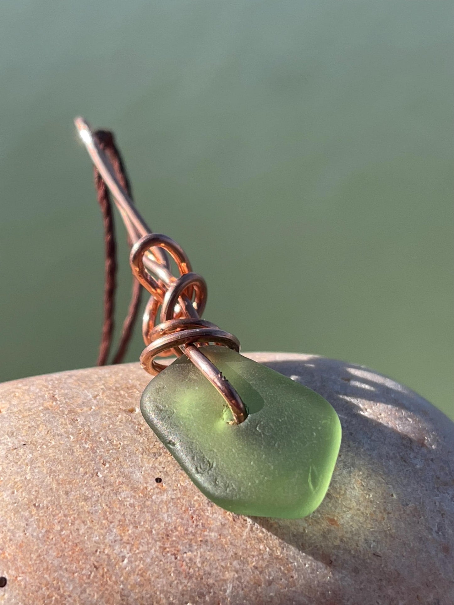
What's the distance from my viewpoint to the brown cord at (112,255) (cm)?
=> That's 11.5 cm.
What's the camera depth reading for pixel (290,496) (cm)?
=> The depth is 6.7 cm.
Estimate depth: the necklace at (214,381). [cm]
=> The camera is 7.2 cm from the necklace at (214,381).
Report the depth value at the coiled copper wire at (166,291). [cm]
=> I'd estimate 8.4 cm.
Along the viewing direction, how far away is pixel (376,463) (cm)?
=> I'd say 7.4 cm.
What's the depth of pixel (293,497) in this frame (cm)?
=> Its depth is about 6.7 cm.
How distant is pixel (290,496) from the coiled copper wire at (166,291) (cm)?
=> It comes to 2.7 cm.
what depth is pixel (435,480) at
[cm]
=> Maybe 7.5 cm.
